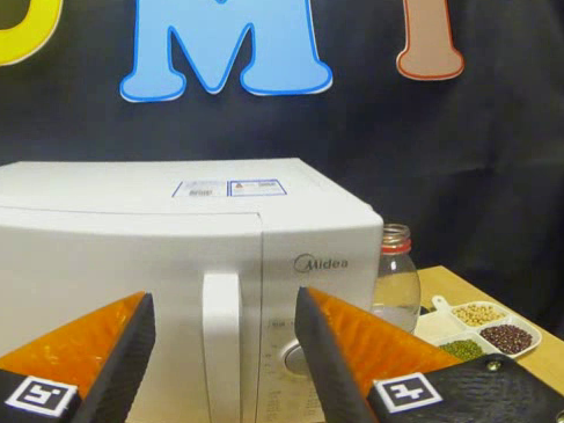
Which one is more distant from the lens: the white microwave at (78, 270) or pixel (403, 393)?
The white microwave at (78, 270).
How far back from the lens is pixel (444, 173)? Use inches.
24.9 inches.
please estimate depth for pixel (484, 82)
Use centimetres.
59.4 centimetres.
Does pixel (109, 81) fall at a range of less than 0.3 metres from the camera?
Nope.
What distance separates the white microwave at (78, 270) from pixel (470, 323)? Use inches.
17.6 inches.
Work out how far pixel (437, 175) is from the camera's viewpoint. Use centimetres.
63.3 centimetres.
